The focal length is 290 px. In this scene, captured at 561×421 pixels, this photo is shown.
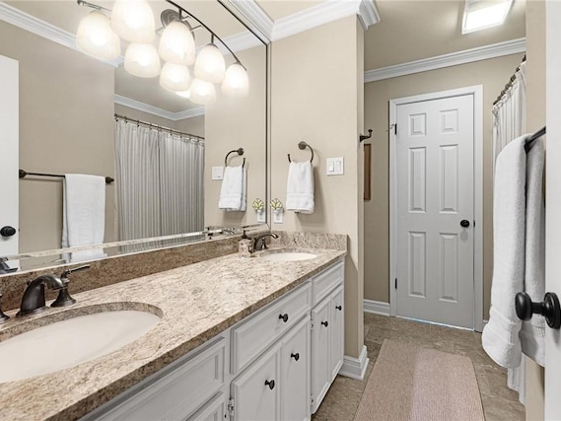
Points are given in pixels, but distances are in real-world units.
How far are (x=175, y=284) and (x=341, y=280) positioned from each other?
1.12 meters

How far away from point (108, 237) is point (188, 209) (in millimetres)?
515

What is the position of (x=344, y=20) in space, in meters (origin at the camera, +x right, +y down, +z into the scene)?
(0.44, -1.32, 1.99)

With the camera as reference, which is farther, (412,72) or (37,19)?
(412,72)

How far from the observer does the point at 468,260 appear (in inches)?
106

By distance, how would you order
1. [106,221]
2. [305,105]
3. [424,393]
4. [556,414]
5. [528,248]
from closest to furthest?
[556,414]
[528,248]
[106,221]
[424,393]
[305,105]

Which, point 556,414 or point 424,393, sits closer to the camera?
point 556,414

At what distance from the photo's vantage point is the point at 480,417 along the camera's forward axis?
5.27 feet

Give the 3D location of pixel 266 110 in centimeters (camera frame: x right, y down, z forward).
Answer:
(-11, -79, 226)

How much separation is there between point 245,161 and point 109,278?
128cm

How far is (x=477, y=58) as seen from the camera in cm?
261

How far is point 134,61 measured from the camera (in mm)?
1270

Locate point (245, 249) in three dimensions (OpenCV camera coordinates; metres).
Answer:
(-0.22, 0.25, 1.78)

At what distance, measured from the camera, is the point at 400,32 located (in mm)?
2314

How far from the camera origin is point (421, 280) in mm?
2863

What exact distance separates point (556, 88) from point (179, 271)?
1.39 metres

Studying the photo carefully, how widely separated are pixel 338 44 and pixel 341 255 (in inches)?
57.7

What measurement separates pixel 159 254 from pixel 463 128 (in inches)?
109

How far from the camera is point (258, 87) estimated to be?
2.21 m

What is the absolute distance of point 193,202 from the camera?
167 centimetres

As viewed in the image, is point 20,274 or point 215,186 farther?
point 215,186

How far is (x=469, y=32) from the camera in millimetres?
2305

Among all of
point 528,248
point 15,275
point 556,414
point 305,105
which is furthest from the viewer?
point 305,105
